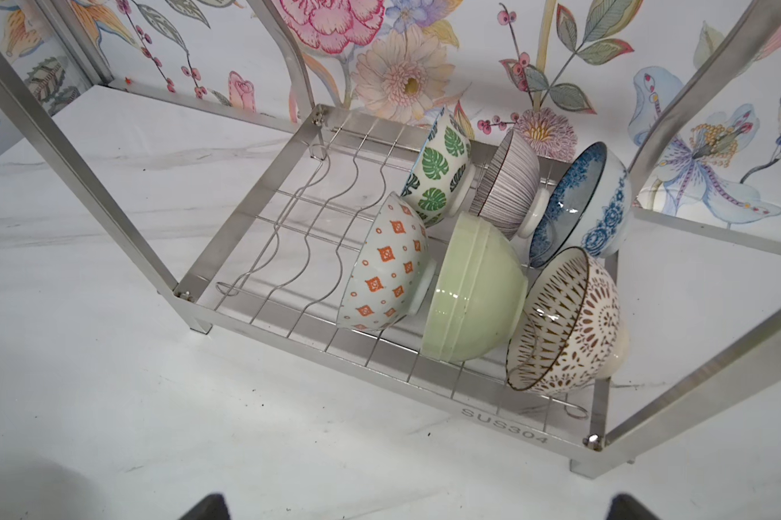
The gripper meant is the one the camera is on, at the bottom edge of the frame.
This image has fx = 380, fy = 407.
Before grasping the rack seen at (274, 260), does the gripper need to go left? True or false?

true

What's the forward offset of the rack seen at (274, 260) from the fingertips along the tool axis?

348 millimetres forward.

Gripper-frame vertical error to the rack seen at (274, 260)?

75 millimetres down.

